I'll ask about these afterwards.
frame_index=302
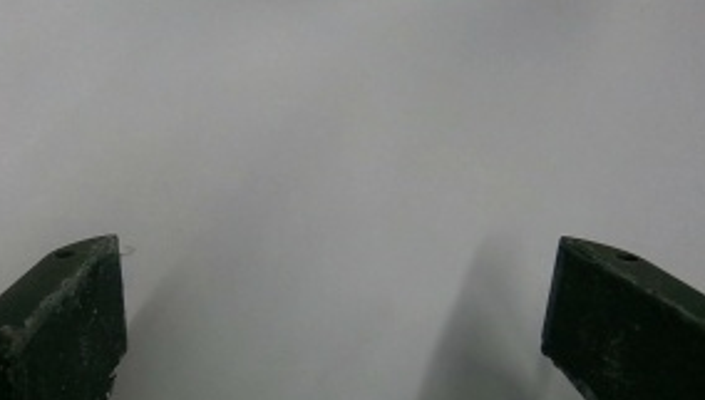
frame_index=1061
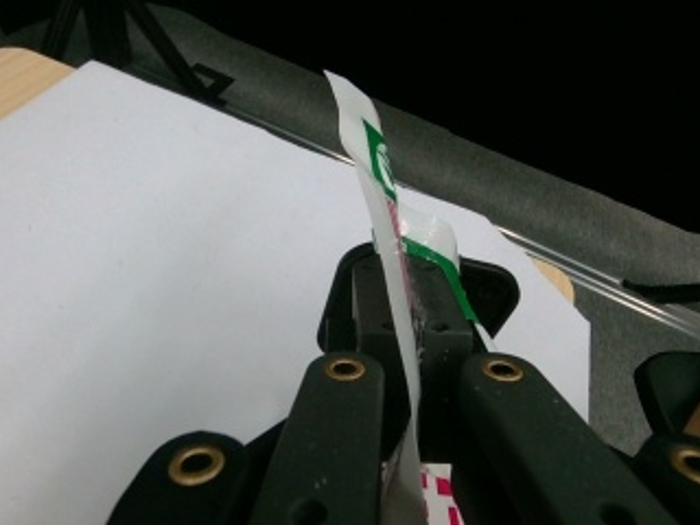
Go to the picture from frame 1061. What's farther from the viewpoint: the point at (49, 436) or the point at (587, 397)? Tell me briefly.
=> The point at (587, 397).
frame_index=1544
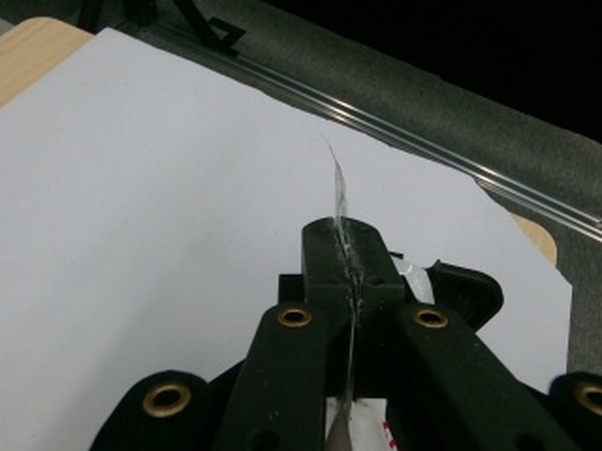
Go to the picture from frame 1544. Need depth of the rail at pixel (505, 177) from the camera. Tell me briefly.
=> The rail at pixel (505, 177) sits about 139.1 centimetres away.
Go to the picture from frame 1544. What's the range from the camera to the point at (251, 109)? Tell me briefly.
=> I'd estimate 39.5 centimetres.
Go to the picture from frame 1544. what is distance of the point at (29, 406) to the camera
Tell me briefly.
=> Roughly 24.1 centimetres from the viewpoint.
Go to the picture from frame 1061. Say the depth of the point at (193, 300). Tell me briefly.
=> Looks like 32.5 centimetres.
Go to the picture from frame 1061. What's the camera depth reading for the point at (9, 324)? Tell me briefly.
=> I'd say 28.7 centimetres.
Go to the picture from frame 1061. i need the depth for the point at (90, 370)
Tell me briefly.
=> The point at (90, 370) sits about 28.2 centimetres away.
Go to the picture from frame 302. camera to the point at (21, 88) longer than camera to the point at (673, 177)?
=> No
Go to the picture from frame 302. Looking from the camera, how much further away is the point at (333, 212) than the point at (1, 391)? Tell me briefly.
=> The gap is 7.0 centimetres.
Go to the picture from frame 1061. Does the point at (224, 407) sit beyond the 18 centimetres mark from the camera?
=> Yes
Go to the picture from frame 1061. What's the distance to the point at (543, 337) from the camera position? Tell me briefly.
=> Around 37.2 centimetres.
